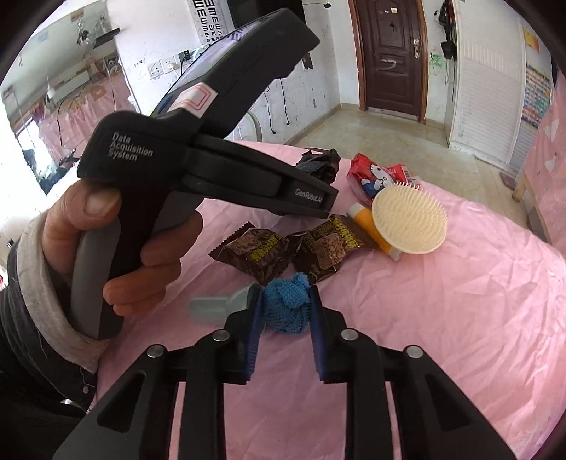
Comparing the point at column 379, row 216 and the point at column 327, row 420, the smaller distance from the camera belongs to the point at column 327, row 420.
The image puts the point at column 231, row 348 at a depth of 7.4 centimetres.
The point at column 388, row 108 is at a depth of 217.5 centimetres.
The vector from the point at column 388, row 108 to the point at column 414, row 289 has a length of 297.3 centimetres.
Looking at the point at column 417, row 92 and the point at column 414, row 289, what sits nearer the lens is the point at column 414, row 289.
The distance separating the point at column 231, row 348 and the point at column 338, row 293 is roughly 8.5 centimetres.
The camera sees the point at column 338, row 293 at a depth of 13.8 centimetres.
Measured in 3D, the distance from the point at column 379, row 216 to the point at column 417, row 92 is 289.2 centimetres.
